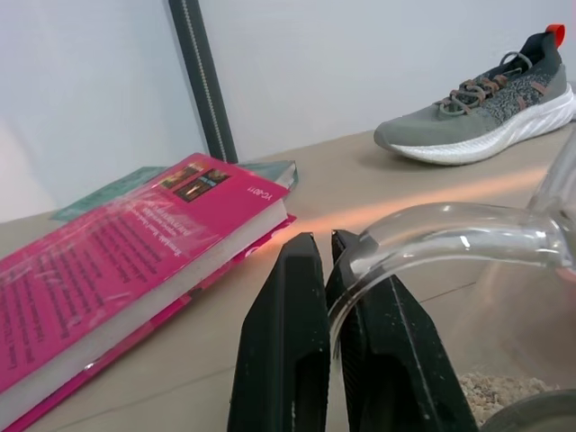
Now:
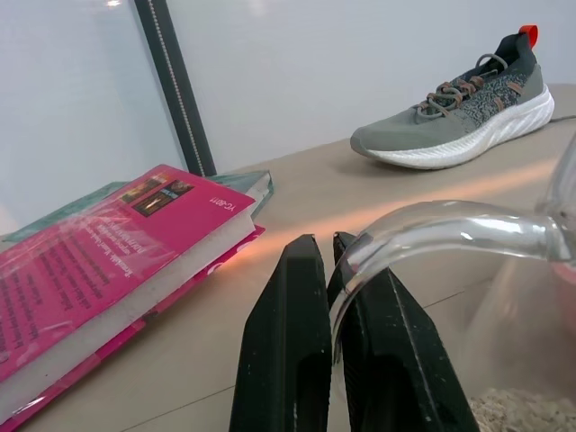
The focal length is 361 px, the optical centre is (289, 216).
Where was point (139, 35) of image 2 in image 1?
[169, 23]
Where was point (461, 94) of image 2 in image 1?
[484, 93]
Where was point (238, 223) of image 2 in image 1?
[273, 211]
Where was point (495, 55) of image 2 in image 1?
[520, 53]
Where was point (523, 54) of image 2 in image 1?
[548, 54]
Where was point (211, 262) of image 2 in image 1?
[248, 246]
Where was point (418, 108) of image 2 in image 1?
[440, 104]
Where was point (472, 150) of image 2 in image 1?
[491, 148]
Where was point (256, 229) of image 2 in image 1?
[288, 217]
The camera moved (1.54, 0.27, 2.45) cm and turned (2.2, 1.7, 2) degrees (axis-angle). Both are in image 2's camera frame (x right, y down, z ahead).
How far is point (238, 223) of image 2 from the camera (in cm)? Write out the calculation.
Match in image 1: (273, 211)
Lens distortion: small
With the camera's turn undone = (273, 211) rotated by (-2.2, -1.7, -2) degrees = (262, 226)
Parallax in x = 262 − 238 = 24 px
Pixels from centre = 262 − 289 = -27 px
Depth = (focal length × move right − pixels from centre × move ahead) ÷ parallax = (361 × 1.54 − (-27) × 2.45) ÷ 24 = (555.94 − (-66.15)) ÷ 24 = 622.09 ÷ 24 = 25.9 cm
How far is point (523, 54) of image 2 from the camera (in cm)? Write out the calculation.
Match in image 1: (548, 54)
Lens distortion: small
With the camera's turn undone = (548, 54) rotated by (-2.2, -1.7, -2) degrees = (523, 65)
Parallax in y = 65 − 54 = 11 px
Pixels from centre = 65 − 216 = -151 px
Depth = (focal length × move down − pixels from centre × move ahead) ÷ parallax = (361 × 0.27 − (-151) × 2.45) ÷ 11 = (97.47 − (-369.95)) ÷ 11 = 467.42 ÷ 11 = 42.5 cm
